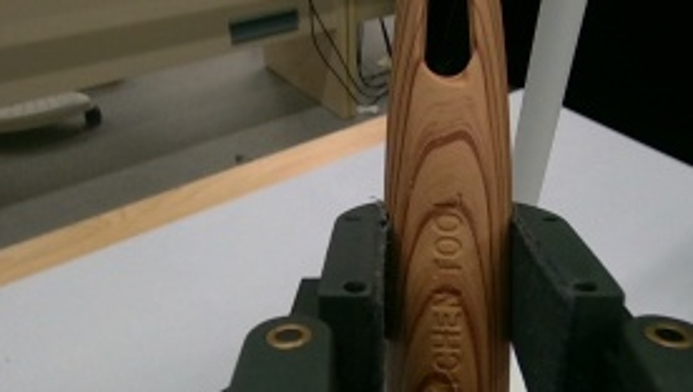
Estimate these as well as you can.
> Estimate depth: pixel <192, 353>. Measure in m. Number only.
0.37
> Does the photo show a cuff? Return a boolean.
false
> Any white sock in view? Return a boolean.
false
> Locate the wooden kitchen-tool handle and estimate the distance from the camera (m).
<448, 169>, 0.09 metres
